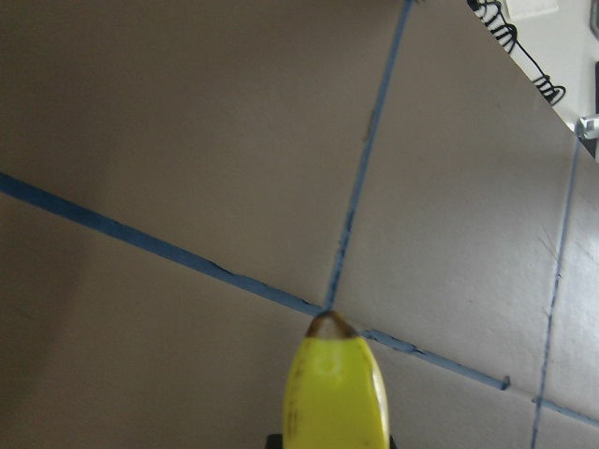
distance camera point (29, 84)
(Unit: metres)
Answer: 0.253 metres
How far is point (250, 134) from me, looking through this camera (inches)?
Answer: 13.3 inches
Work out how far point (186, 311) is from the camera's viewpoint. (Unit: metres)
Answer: 0.302 metres
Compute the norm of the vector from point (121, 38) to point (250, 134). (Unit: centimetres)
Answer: 10.8 centimetres
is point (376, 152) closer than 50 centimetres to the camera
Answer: yep
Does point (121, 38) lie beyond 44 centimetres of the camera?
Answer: nope
